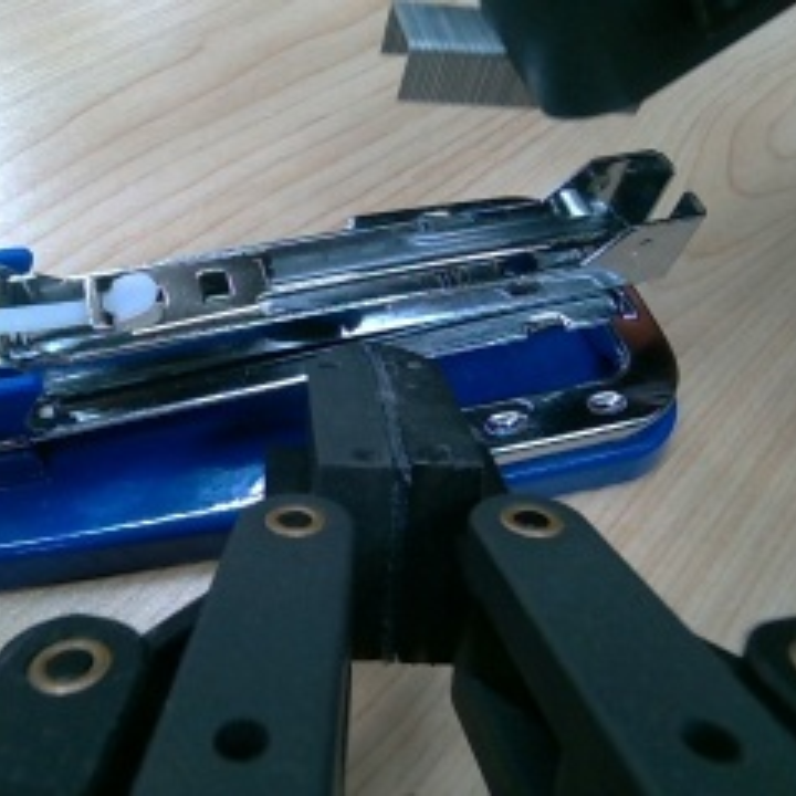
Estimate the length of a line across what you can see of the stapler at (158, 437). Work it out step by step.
Actual span ≈ 4.3 cm
Opposite edges: (135, 269), (175, 561)
Span in the image = √((175 − 135)² + (561 − 269)²) = 295 px
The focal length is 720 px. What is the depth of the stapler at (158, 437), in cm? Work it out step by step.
Distance from the camera = focal length × actual span ÷ span in the image = 720 × 4.3 ÷ 295 = 10.5 cm
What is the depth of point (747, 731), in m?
0.046
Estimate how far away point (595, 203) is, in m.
0.115
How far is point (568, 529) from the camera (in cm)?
6.7
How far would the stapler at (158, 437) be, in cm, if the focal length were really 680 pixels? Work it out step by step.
Distance from the camera = focal length × actual span ÷ span in the image = 680 × 4.3 ÷ 295 = 9.9 cm
